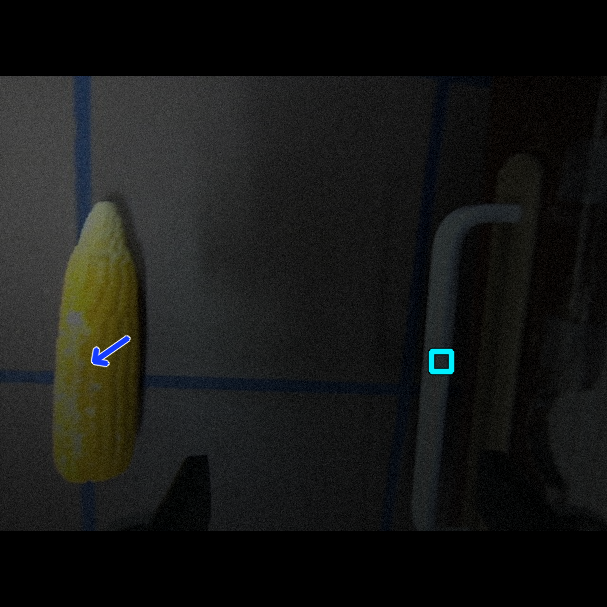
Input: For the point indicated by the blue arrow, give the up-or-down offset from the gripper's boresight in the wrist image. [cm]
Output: 0.9 centimetres up
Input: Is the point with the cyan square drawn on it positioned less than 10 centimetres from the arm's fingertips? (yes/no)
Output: yes
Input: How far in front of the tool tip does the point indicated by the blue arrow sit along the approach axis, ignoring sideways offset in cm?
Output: 11.5 centimetres
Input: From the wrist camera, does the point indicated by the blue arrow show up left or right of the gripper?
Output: left
